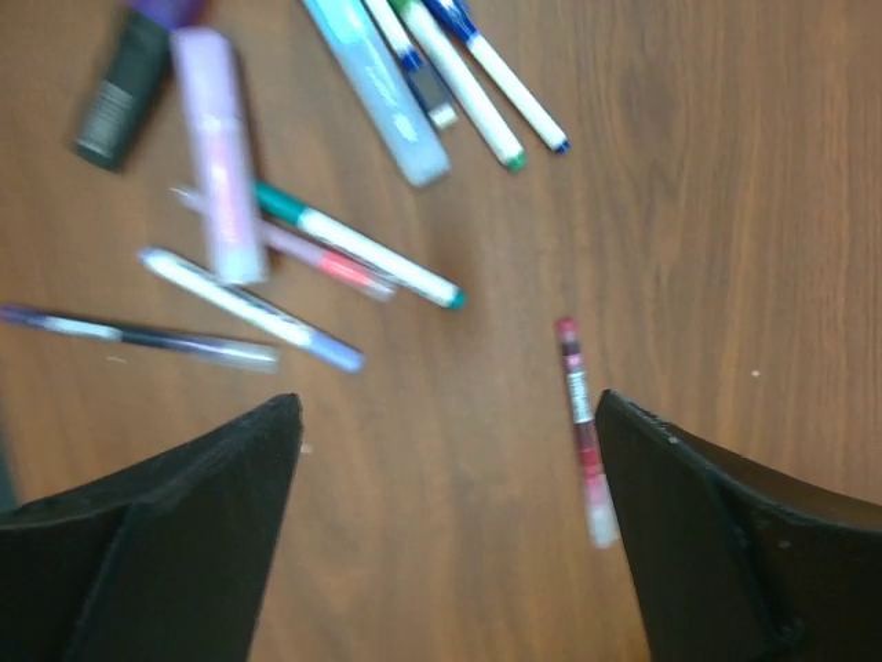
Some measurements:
Looking down the gripper's axis, the fingertips are behind the red pen @ (598, 502) by 5.3 centimetres.
To line up with the red pen @ (598, 502), the gripper must shift right.
Moving straight along its axis, the tool tip reaches the level of the pink highlighter @ (203, 55) after 17.8 centimetres.
